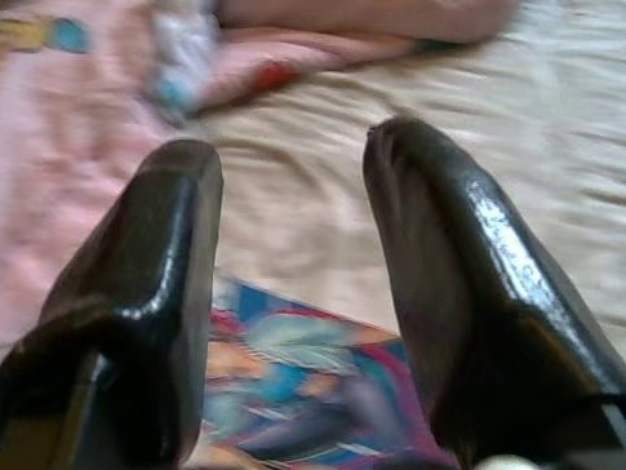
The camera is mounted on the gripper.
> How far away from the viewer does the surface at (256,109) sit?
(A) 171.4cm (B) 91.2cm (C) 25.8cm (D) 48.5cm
(D)
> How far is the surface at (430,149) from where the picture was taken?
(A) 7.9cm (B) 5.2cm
(A)
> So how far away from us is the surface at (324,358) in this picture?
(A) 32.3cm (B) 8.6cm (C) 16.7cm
(A)
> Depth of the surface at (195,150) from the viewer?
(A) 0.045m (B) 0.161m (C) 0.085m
(C)
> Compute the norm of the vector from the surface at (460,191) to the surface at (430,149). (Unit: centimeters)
1.2cm
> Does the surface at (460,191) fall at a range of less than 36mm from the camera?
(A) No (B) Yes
(A)
